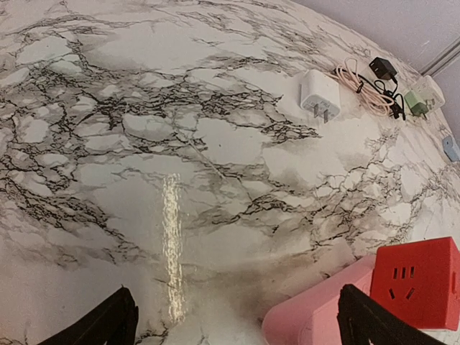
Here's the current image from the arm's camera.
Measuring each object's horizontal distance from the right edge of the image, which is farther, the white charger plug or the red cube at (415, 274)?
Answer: the white charger plug
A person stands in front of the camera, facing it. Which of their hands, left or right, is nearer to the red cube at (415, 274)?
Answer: left
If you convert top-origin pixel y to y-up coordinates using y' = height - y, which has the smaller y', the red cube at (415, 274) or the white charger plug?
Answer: the red cube
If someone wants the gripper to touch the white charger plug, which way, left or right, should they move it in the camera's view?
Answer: right
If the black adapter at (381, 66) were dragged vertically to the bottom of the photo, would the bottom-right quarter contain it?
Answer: yes
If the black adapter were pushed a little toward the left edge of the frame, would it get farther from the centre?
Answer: no
